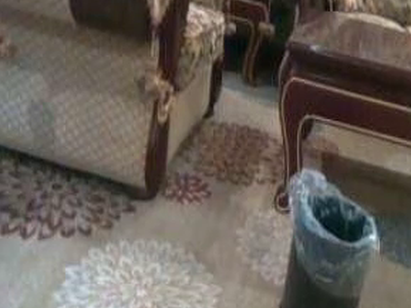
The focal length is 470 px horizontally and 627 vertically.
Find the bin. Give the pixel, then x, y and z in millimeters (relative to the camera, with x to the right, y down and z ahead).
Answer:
(327, 271), at (328, 234, 1187)

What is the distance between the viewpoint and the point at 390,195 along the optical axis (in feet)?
6.701

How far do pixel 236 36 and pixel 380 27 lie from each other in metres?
0.931

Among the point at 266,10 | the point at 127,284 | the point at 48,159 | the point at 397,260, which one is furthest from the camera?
the point at 266,10

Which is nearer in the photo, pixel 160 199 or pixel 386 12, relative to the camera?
pixel 160 199

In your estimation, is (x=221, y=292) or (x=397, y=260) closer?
(x=221, y=292)

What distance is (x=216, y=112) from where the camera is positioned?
2.592 meters

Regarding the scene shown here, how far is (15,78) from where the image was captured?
1.763 m

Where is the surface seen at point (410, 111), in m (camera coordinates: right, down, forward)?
(0.746, -0.120, 1.582)

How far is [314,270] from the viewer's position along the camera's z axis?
1186 millimetres

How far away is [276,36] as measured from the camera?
9.143 feet

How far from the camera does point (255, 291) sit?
1.415 m

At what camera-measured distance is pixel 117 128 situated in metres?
1.680

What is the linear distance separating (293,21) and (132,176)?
1464 millimetres

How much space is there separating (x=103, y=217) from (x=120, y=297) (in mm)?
349

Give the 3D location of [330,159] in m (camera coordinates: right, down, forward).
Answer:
(0.641, 0.017, 2.272)

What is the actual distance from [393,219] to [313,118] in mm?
562

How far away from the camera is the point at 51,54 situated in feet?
5.589
